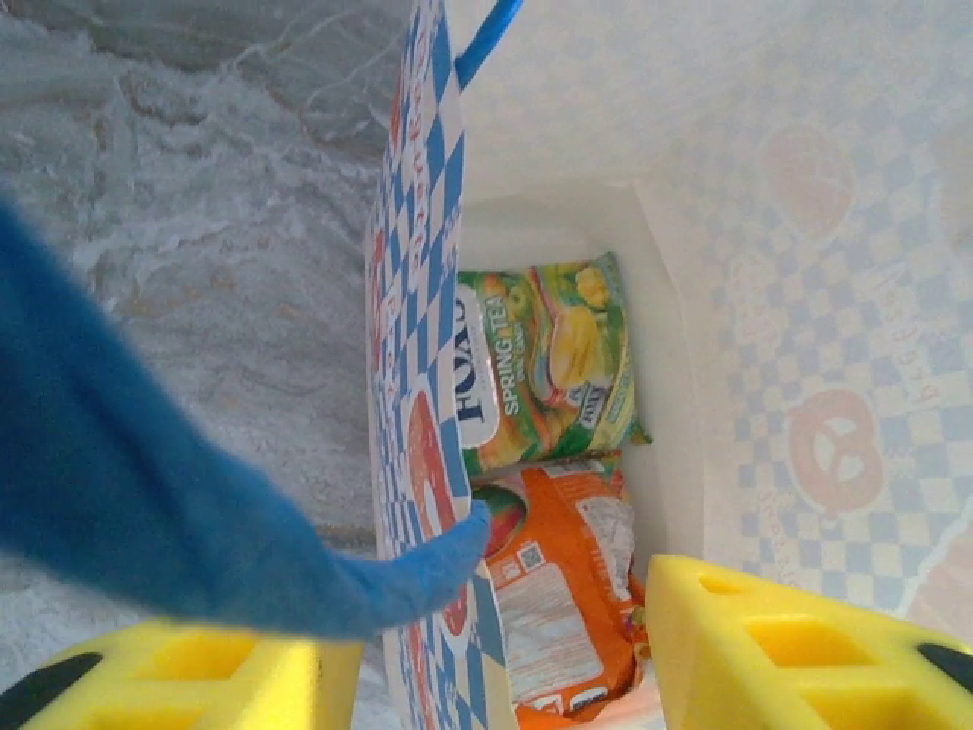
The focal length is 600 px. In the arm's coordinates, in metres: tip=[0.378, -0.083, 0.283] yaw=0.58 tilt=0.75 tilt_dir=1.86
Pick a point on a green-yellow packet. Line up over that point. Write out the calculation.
Green-yellow packet: at (540, 365)
Where the gripper would land: (384, 545)
Offset right in the picture ~ 0.087 m
Offset up in the picture ~ 0.103 m
Picture right, in the arm's axes = (cos(yaw), sin(yaw)) = (cos(0.58), sin(0.58)) = (0.836, 0.548)
Picture up, in the arm's axes = (-sin(yaw), cos(yaw)) = (-0.548, 0.836)
Move = offset right * picture right + offset up * picture up = 0.087 * (0.836, 0.548) + 0.103 * (-0.548, 0.836) = (0.016, 0.134) m
New position = tip + move = (0.378, -0.083) + (0.016, 0.134) = (0.394, 0.051) m
Distance to move = sqrt(0.016**2 + 0.134**2) = 0.135 m
Already lined up (within 0.02 m)? 0.135 >= 0.02, so no
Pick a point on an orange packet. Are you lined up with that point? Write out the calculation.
Orange packet: at (563, 586)
Where the gripper would land: (384, 545)
Offset right in the picture ~ 0.091 m
Offset up in the picture ~ -0.020 m
Picture right, in the arm's axes = (cos(yaw), sin(yaw)) = (cos(0.58), sin(0.58)) = (0.836, 0.548)
Picture up, in the arm's axes = (-sin(yaw), cos(yaw)) = (-0.548, 0.836)
Move = offset right * picture right + offset up * picture up = 0.091 * (0.836, 0.548) + (-0.020) * (-0.548, 0.836) = (0.087, 0.033) m
New position = tip + move = (0.378, -0.083) + (0.087, 0.033) = (0.465, -0.050) m
Distance to move = sqrt(0.087**2 + 0.033**2) = 0.093 m
Lined up (within 0.02 m)? 0.093 >= 0.02, so no
